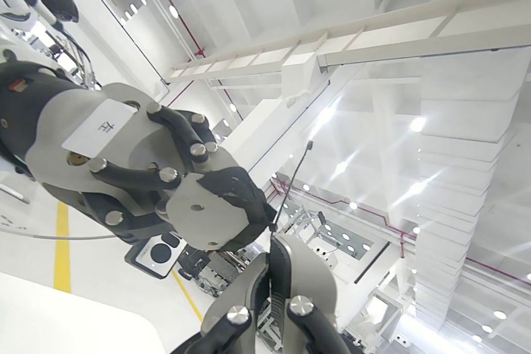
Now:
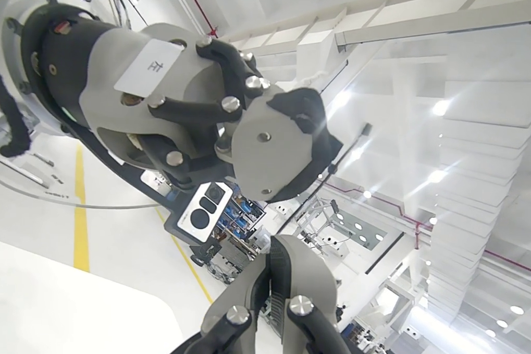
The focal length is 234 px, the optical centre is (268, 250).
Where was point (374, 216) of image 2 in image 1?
[361, 226]
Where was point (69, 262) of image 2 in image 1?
[49, 284]
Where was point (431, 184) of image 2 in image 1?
[412, 195]
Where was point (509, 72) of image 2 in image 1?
[478, 92]
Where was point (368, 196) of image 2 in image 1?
[354, 207]
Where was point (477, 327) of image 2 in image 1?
[464, 332]
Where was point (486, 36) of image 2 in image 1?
[455, 60]
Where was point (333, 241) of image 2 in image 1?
[321, 251]
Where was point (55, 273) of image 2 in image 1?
[28, 295]
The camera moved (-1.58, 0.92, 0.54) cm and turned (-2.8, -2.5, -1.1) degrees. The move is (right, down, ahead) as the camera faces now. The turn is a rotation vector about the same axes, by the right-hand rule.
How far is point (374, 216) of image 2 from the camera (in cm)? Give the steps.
Same point in image 1: (361, 226)
Lens distortion: small
With the camera's turn undone = (361, 226) rotated by (2.8, 2.5, 1.1) degrees = (374, 216)
Parallax in x = 374 − 374 = 0 px, too small to triangulate
Estimated depth ≈ 655.2 cm
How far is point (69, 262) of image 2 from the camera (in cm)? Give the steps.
Same point in image 1: (49, 284)
Lens distortion: small
With the camera's turn undone = (49, 284) rotated by (2.8, 2.5, 1.1) degrees = (68, 267)
Parallax in y = 267 − 262 = 5 px, too small to triangulate
Estimated depth ≈ 154.5 cm
